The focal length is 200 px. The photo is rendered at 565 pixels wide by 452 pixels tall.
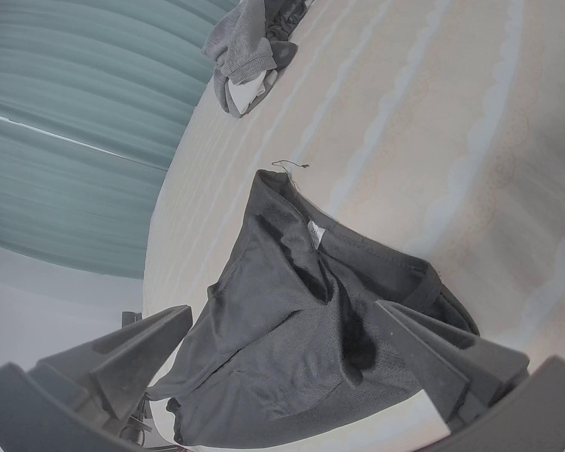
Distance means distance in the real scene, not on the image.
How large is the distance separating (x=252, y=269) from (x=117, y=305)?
263.2 cm

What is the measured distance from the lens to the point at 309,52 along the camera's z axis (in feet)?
0.741

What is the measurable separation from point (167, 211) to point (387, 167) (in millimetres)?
922

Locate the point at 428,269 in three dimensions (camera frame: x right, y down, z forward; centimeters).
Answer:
(8.1, 2.5, 9.4)

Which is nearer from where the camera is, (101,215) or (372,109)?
(372,109)

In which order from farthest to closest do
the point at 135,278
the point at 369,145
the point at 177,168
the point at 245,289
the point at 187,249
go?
the point at 135,278
the point at 177,168
the point at 187,249
the point at 245,289
the point at 369,145

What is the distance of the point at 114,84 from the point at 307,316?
1.732 meters

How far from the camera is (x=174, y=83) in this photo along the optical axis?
3.510 feet

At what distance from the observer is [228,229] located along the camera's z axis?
0.290 metres

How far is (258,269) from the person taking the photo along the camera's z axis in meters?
0.191

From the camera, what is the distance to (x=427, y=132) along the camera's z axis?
107mm

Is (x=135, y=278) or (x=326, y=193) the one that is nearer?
(x=326, y=193)

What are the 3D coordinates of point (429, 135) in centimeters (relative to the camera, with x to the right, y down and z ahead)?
(10.0, -5.9, 10.6)

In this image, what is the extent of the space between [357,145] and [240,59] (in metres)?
0.251

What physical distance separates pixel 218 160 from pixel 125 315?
2.481m

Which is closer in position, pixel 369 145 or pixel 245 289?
pixel 369 145

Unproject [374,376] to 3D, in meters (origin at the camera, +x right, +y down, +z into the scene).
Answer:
(0.055, 0.092, 0.097)

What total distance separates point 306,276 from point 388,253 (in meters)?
0.063

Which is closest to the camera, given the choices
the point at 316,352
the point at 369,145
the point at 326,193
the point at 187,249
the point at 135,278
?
the point at 316,352

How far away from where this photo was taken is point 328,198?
0.168 metres

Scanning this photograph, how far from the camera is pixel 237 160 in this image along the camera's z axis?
0.317m

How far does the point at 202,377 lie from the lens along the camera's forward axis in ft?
0.761

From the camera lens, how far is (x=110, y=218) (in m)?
1.511
